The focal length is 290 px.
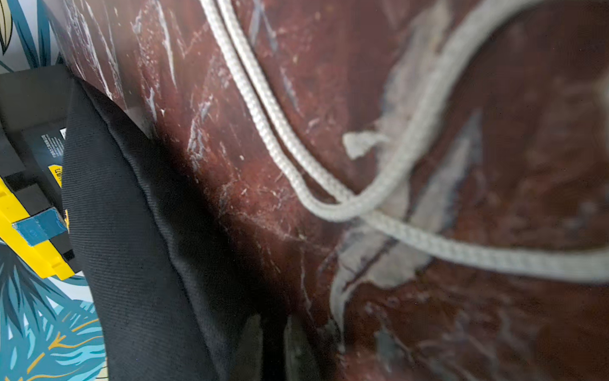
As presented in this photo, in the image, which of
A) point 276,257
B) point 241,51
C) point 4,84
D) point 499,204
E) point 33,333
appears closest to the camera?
point 499,204

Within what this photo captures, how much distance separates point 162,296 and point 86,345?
0.73m

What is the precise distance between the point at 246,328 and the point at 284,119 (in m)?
0.06

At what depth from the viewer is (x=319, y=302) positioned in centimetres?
10.6

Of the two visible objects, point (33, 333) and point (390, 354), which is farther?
point (33, 333)

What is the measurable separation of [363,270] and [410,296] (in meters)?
0.01

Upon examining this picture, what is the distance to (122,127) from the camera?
15.8cm

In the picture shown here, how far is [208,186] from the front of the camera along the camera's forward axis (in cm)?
14.4

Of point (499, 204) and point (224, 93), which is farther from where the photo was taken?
point (224, 93)

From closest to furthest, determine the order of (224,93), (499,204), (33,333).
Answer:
(499,204) < (224,93) < (33,333)

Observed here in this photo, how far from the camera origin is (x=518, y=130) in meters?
0.04

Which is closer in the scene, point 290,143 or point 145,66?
point 290,143

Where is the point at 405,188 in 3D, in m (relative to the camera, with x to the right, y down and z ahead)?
(0.019, -0.001, 0.059)

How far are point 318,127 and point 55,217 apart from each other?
551 mm

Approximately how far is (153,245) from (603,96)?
15.3 centimetres

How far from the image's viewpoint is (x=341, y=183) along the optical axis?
2.82 inches

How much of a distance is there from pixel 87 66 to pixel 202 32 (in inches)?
11.84

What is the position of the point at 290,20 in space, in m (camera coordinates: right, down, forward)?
(-0.003, -0.036, 0.061)

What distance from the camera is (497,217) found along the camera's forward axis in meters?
0.05

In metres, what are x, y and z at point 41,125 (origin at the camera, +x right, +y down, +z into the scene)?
(-0.354, -0.081, 0.342)

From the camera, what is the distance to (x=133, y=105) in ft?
0.65

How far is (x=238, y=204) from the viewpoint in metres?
0.12

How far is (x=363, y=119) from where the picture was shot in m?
0.06
